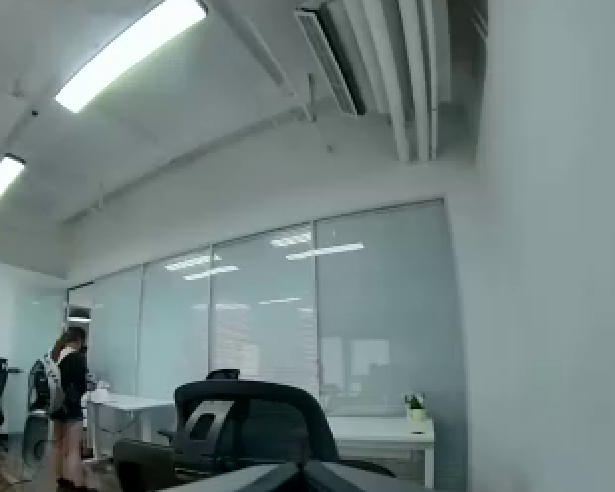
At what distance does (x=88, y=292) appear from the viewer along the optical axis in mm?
3718

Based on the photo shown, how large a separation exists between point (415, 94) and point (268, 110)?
1340 millimetres

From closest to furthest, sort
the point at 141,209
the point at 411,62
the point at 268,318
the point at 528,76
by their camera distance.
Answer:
the point at 528,76, the point at 411,62, the point at 268,318, the point at 141,209

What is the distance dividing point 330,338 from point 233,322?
0.923m

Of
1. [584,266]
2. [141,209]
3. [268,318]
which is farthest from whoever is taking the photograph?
[141,209]

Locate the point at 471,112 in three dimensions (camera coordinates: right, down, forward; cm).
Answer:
(117.2, -102.3, 205.6)

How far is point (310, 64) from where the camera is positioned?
7.772ft

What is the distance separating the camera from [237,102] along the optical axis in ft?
8.722

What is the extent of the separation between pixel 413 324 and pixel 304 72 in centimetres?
216.5

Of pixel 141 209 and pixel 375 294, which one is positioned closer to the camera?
pixel 375 294

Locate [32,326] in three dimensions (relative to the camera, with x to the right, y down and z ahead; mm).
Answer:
(-4012, 935, 3353)

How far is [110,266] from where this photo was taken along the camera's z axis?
11.757ft

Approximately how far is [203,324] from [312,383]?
1229mm

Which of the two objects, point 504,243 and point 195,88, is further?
point 195,88

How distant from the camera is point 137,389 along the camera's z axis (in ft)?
9.084

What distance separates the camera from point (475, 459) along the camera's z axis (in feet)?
4.915

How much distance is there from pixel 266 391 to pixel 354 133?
2646mm

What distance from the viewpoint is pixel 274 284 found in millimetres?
2524

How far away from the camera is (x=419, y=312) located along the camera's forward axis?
200.5cm

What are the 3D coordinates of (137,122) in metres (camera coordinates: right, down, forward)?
(-1.605, -1.260, 2.708)

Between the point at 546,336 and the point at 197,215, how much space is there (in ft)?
10.289

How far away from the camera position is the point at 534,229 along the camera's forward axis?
3.988ft
